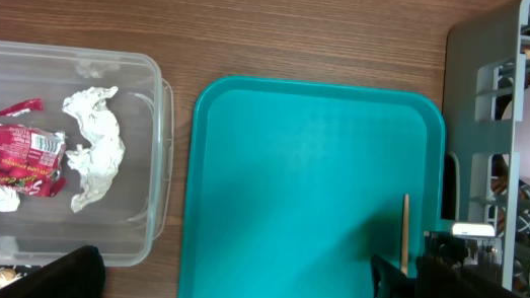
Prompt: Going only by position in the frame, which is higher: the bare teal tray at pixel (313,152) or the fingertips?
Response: In the frame, the bare teal tray at pixel (313,152) appears higher than the fingertips.

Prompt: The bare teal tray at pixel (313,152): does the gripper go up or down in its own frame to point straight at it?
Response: For pointing at the bare teal tray at pixel (313,152), the required vertical shift in the gripper frame is down.

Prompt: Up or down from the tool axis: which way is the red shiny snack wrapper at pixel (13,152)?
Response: For pointing at the red shiny snack wrapper at pixel (13,152), the required vertical shift in the gripper's own frame is down.

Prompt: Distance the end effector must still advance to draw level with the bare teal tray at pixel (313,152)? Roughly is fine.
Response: About 29 cm.

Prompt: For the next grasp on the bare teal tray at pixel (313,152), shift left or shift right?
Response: Going by the photo, right.

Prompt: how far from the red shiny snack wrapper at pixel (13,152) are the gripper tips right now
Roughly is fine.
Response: The red shiny snack wrapper at pixel (13,152) is 37 cm away.

